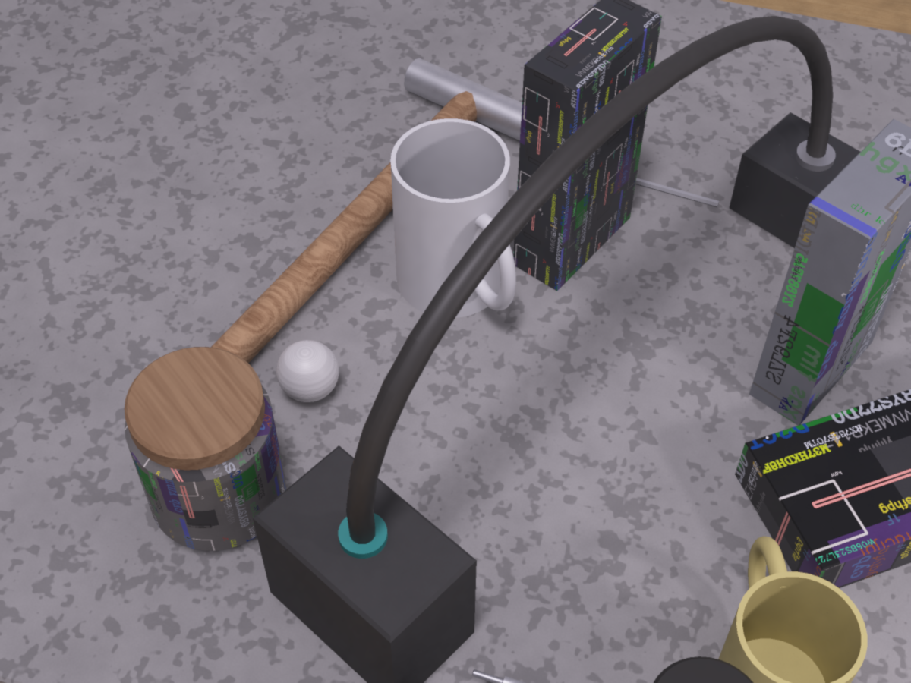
Of the mug at (793, 625) and the hex key at (677, 193), which is a longer way from the camera? Use a full sentence. Between the hex key at (677, 193) and the mug at (793, 625), the one that lies farther from the camera is the hex key.
Any idea how far the hex key at (677, 193) is from the jar at (203, 446)? (in millimetres) Use a full sentence. Between the hex key at (677, 193) and the jar at (203, 446), the distance is 426 mm.
What's the straight distance from the box at (839, 277) over to the mug at (793, 625)? (in millimetres) Use a full sentence. The segment joining the box at (839, 277) and the mug at (793, 625) has a length of 195 mm.
Estimate how far pixel (248, 474) lies from pixel (156, 448) in the physical scene. (in millimetres) Use a full sentence. The 3D distance between pixel (156, 448) and pixel (248, 474) comes to 55 mm.
